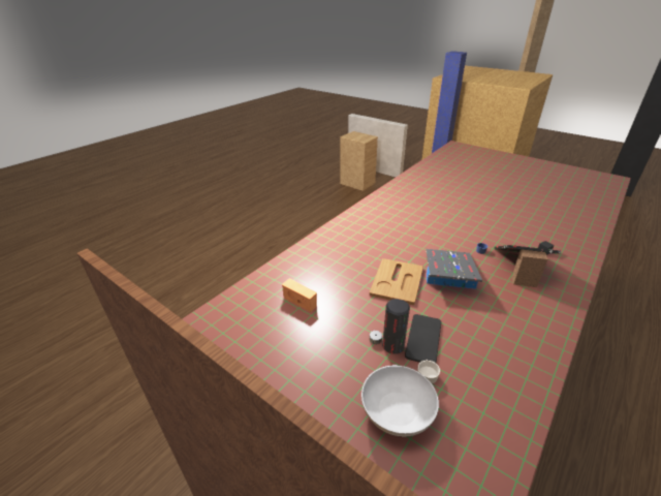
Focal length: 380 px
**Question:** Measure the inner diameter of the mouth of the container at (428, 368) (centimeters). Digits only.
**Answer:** 4.4

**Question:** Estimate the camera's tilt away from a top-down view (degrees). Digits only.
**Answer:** 55

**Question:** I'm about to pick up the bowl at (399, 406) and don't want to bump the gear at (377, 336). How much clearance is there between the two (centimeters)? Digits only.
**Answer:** 9.9

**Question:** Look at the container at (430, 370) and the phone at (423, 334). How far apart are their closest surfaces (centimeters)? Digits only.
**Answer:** 0.8

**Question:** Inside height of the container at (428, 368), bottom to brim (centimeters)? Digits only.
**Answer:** 1.8

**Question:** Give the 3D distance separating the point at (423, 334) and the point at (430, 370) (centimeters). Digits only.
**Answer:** 10.5

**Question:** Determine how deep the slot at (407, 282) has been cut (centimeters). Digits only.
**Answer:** 0.8

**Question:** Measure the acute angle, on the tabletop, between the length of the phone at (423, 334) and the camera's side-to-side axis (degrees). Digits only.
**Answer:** 72

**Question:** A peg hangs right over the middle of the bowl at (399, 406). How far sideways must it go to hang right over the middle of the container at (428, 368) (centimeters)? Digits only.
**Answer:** 11.3

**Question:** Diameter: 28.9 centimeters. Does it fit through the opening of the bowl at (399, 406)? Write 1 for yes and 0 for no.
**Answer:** 0

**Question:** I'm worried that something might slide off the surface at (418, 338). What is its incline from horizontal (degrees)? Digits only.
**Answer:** 0

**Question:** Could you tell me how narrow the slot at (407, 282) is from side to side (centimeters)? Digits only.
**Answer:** 2.6

